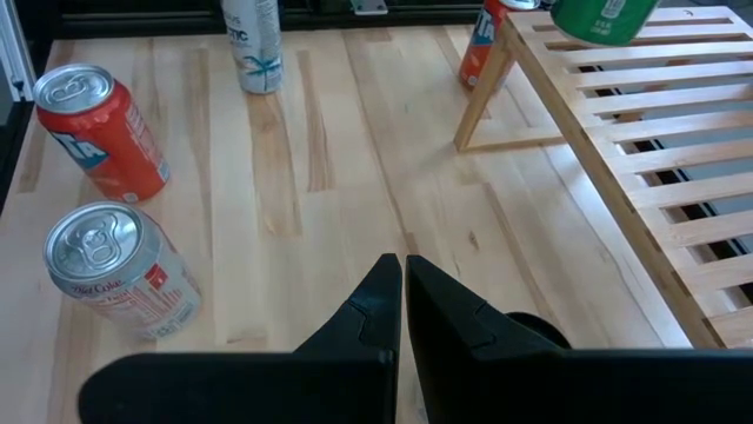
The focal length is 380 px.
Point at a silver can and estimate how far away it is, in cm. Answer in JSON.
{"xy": [252, 60], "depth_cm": 43.4}
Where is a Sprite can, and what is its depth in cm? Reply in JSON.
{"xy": [602, 22], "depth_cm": 27.1}
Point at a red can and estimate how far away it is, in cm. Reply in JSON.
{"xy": [477, 54], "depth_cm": 49.2}
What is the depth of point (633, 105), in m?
0.28
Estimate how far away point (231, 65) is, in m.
0.50
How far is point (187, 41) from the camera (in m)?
0.52
